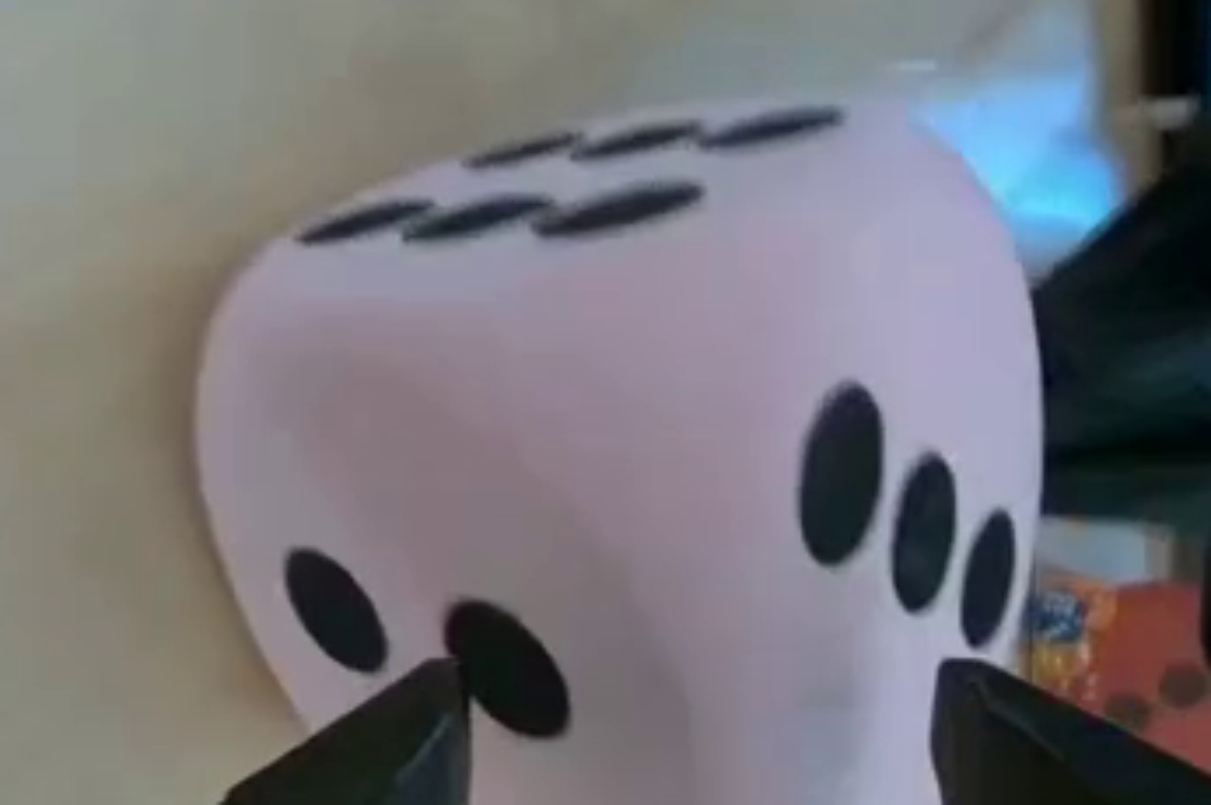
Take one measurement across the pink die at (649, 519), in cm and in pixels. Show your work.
True size ~ 9.9 cm
Edges: (233, 579), (1037, 464)
Size in pixels = sqrt((1037 - 233)**2 + (579 - 464)**2) = 812 px
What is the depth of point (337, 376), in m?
0.11
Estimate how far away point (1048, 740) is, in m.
0.09
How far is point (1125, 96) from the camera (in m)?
0.43
